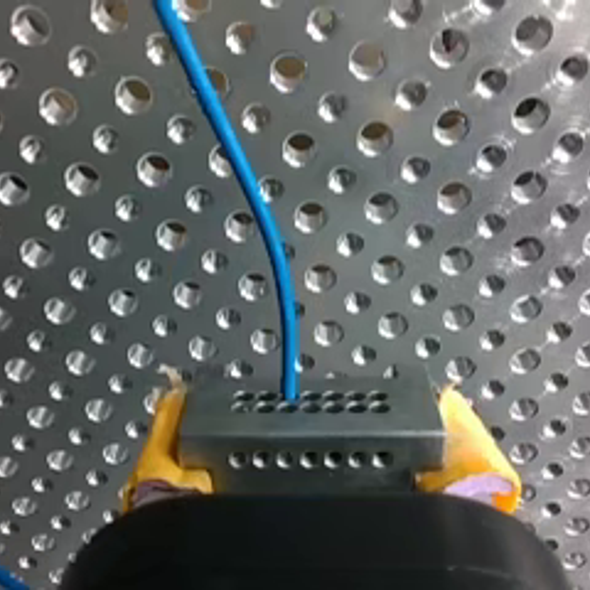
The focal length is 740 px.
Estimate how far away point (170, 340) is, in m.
0.233
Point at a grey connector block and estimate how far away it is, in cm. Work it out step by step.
Position in the image: (347, 441)
Edges: (179, 437), (440, 427)
Span in pixels = sqrt((440 - 179)^2 + (437 - 427)^2) = 261 px
Real span: about 4.1 cm
Distance from the camera = focal length * real span / span in pixels = 740 * 4.1 / 261 = 11.6 cm
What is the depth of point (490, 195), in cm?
20.6
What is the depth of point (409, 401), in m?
0.122
